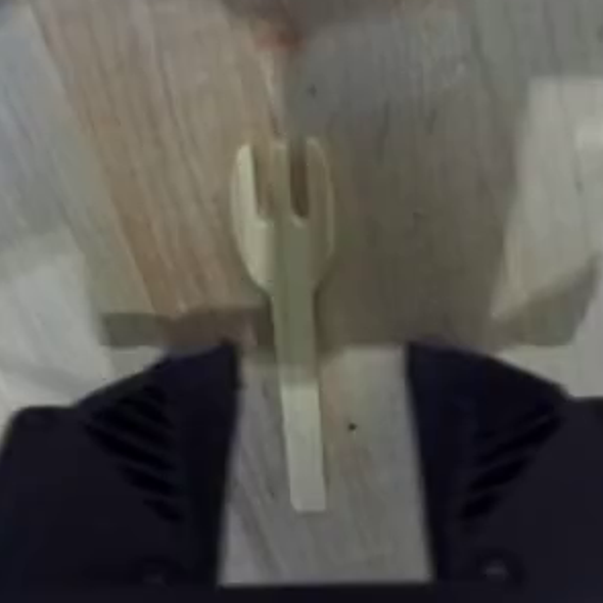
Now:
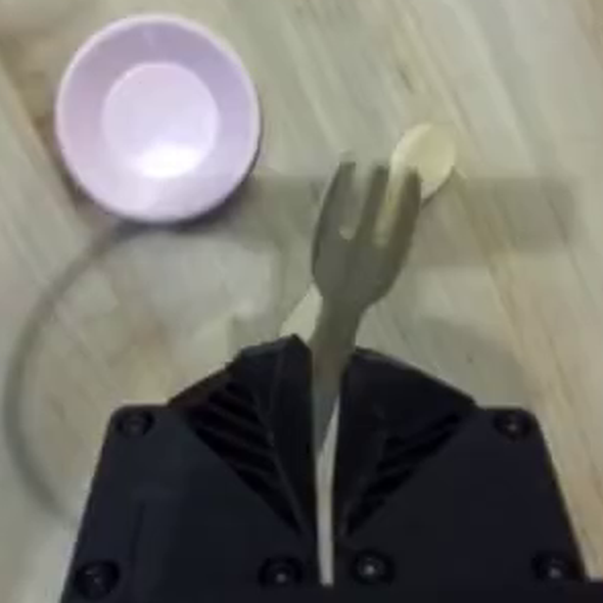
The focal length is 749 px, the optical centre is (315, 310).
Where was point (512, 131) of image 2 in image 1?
out of view
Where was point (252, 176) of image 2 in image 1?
out of view
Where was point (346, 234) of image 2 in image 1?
moved
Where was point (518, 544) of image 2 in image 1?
on the gripper
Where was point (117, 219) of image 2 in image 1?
out of view
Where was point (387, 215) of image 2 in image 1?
moved
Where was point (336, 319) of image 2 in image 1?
moved
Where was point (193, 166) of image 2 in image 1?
out of view
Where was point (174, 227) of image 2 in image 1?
out of view
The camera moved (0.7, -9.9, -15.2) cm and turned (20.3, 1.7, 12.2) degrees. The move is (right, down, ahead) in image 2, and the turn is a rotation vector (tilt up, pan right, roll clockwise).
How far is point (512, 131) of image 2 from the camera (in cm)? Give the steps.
Match in image 1: out of view, so can't triangulate
Estimated depth ≈ 31.5 cm
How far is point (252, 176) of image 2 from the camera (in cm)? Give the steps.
Match in image 1: out of view, so can't triangulate
Estimated depth ≈ 30.9 cm
